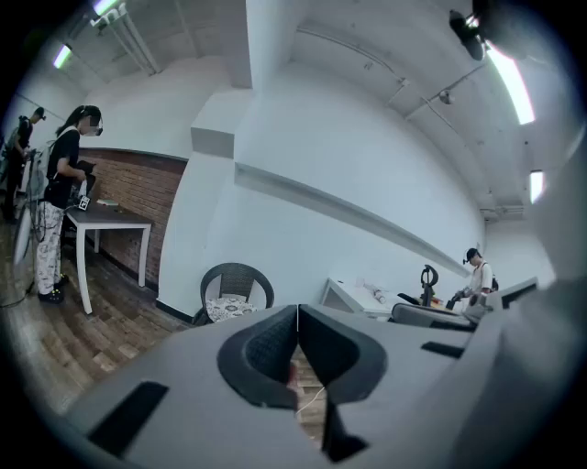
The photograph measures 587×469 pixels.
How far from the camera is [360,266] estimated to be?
138.9 cm

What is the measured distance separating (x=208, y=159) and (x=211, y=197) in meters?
0.331

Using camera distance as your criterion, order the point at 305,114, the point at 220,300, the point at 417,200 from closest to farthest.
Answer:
the point at 220,300 < the point at 305,114 < the point at 417,200

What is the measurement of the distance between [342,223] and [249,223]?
2.909ft

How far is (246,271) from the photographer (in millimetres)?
1139

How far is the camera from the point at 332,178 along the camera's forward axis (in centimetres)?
113.8

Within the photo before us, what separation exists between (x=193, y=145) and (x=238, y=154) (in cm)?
40.3

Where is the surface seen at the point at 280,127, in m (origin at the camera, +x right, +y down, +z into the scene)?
(-0.135, -0.956, 1.046)

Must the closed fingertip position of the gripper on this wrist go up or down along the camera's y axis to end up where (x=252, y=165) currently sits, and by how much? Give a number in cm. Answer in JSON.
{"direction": "up", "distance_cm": 62.0}

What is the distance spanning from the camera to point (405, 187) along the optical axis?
1.283 metres

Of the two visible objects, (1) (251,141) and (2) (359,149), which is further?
(2) (359,149)

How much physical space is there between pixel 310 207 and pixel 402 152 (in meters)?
1.354

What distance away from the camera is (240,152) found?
1.007 meters

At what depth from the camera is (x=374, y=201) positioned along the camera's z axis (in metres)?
1.215

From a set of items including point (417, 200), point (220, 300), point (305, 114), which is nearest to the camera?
point (220, 300)

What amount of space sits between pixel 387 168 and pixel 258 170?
4.315 ft

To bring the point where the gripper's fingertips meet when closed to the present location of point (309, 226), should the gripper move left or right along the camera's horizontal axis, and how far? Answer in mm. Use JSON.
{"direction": "right", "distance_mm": 124}

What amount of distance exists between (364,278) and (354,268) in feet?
0.634

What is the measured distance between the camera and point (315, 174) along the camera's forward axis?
1112mm

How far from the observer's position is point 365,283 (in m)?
1.324

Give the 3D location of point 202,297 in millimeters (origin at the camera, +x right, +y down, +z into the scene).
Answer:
(-603, 405, 754)

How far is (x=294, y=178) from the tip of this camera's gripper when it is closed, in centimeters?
110.7

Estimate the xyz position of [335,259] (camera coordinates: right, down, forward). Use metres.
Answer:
(0.396, 0.248, 1.336)

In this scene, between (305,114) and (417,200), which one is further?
(417,200)

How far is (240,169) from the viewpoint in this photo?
1.150 metres

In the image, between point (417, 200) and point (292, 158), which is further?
point (417, 200)

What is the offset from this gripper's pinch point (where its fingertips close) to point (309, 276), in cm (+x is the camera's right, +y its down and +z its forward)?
(12.8, 34.6, 118.9)
